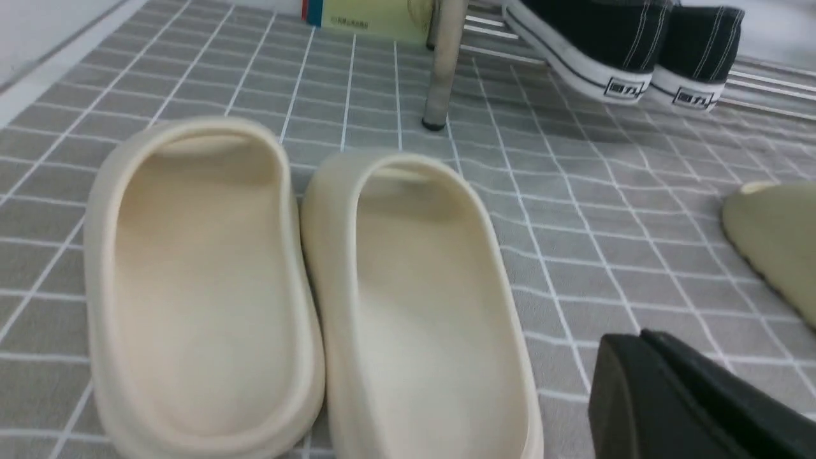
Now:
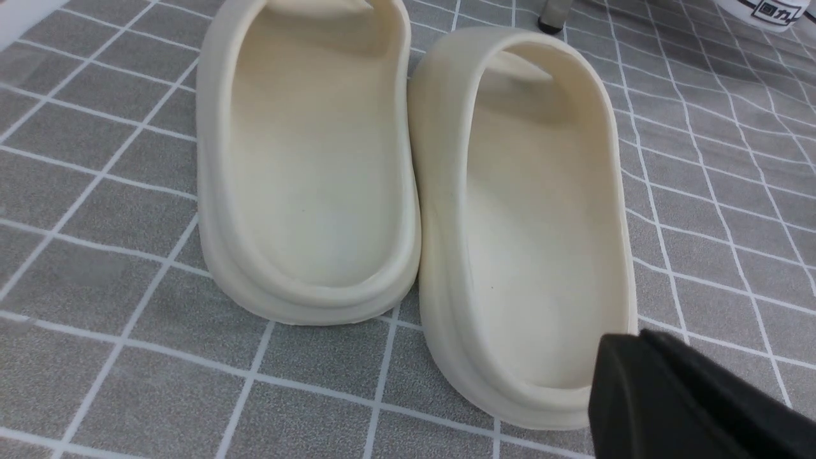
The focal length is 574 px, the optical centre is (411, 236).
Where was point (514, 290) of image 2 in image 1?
[422, 394]
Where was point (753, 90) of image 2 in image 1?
[628, 152]
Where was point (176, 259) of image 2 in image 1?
[73, 429]
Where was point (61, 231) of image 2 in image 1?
out of view
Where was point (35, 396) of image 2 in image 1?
out of view
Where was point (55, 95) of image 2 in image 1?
out of view
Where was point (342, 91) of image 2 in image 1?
[233, 225]
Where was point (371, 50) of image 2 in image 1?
[257, 182]
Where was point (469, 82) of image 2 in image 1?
[346, 204]
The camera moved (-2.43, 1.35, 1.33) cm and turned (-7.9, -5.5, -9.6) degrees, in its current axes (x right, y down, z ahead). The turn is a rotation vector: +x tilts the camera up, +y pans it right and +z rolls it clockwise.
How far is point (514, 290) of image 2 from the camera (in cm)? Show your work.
Match in image 1: (422, 394)
Lens distortion: small
With the camera's turn undone = (422, 394) rotated by (7.9, 5.5, 9.6) degrees = (457, 316)
Parallax in x = 457 - 514 = -57 px
Pixels from centre = 457 - 411 = 46 px
Depth = (focal length * move right - pixels from centre * move ahead) / parallax = (574 * (-2.43) - 46 * 1.33) / (-57) = (-1394.82 - 61.18) / (-57) = -1456 / (-57) = 25.5 cm
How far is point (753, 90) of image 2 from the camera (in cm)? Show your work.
Match in image 1: (628, 152)
Lens distortion: small
With the camera's turn undone = (628, 152) rotated by (7.9, 5.5, 9.6) degrees = (719, 109)
Parallax in x = 719 - 753 = -34 px
Pixels from centre = 719 - 411 = 308 px
Depth = (focal length * move right - pixels from centre * move ahead) / parallax = (574 * (-2.43) - 308 * 1.33) / (-34) = (-1394.82 - 409.64) / (-34) = -1804.46 / (-34) = 53.1 cm
